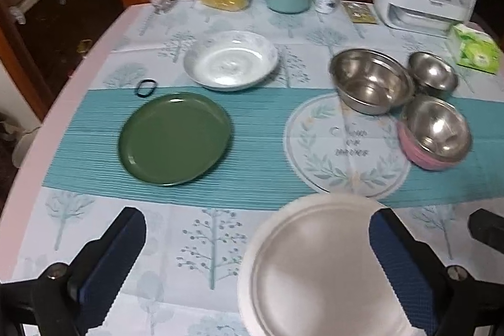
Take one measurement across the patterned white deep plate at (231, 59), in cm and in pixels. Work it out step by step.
Real size ≈ 17.7 cm
Opposite edges: (184, 69), (278, 52)
Size in pixels = √((278 - 184)² + (69 - 52)²) = 96 px
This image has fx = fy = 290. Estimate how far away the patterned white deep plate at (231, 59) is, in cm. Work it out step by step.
Distance = focal length · real size / size in pixels = 290 · 17.7 / 96 = 53.5 cm
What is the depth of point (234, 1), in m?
0.67
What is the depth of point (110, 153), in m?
0.42
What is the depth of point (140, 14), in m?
0.71
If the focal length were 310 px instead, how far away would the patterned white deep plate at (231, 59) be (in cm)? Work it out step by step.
Distance = focal length · real size / size in pixels = 310 · 17.7 / 96 = 57.2 cm
